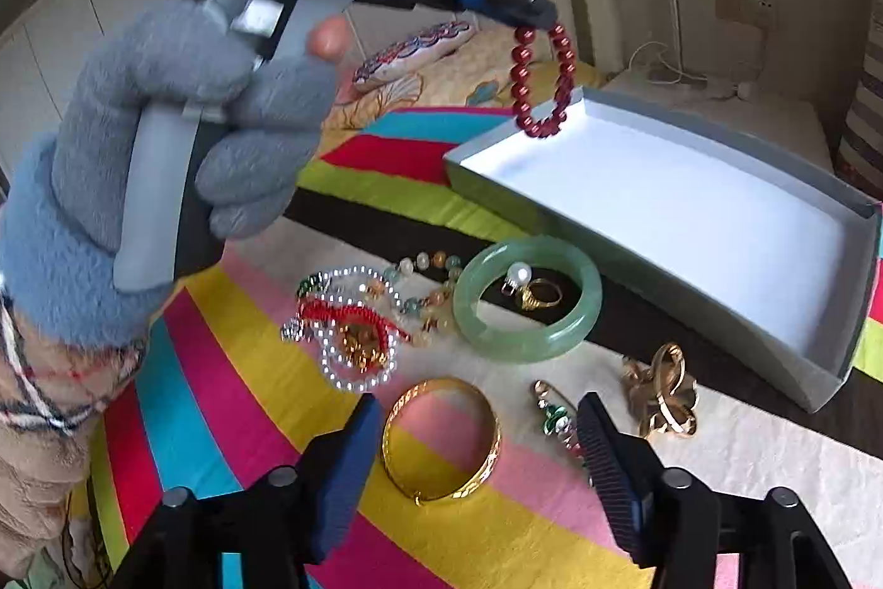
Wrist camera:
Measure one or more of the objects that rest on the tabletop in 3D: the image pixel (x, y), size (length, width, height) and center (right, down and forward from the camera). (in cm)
green jade bangle: [559, 337], [7.5, 7.5, 1.8], [4.5, 0.4, 19.9] cm

